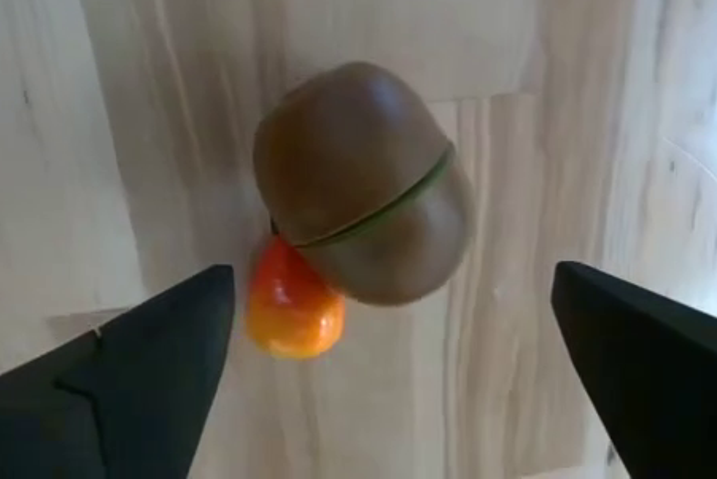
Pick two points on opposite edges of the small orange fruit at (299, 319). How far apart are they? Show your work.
True size ≈ 3.2 cm
Edge pixels: (252, 275), (330, 348)
Size in the image = √((330 − 252)² + (348 − 275)²) = 107 px
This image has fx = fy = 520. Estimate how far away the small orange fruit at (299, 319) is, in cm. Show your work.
Depth = focal length × true size / size in the image = 520 × 3.2 / 107 = 15.6 cm
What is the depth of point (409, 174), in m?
0.127
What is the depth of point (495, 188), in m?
0.180
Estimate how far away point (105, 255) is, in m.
0.162
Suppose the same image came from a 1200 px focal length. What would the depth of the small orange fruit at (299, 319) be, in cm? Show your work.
Depth = focal length × true size / size in the image = 1200 × 3.2 / 107 = 35.9 cm
